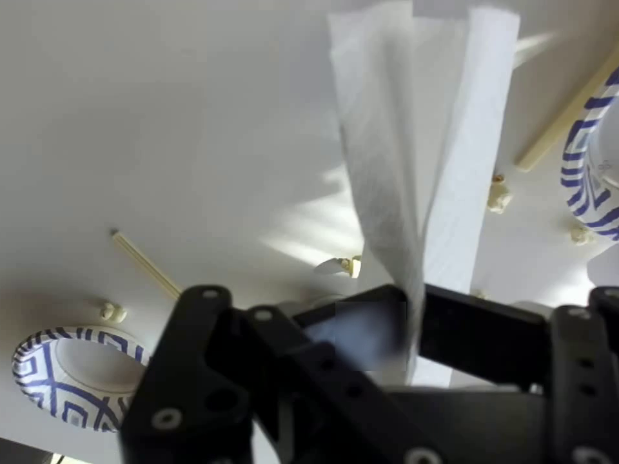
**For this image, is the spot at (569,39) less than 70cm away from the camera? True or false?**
true

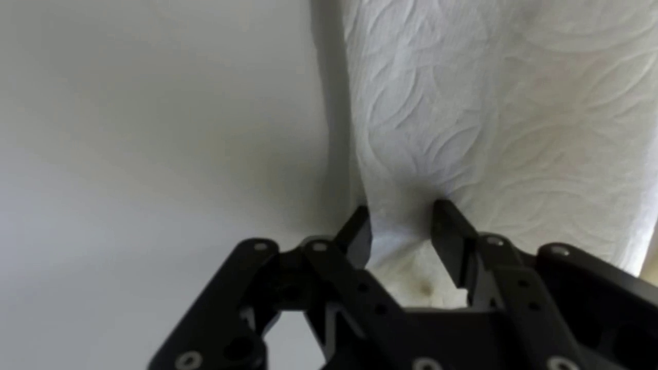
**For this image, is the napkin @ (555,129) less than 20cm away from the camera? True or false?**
true

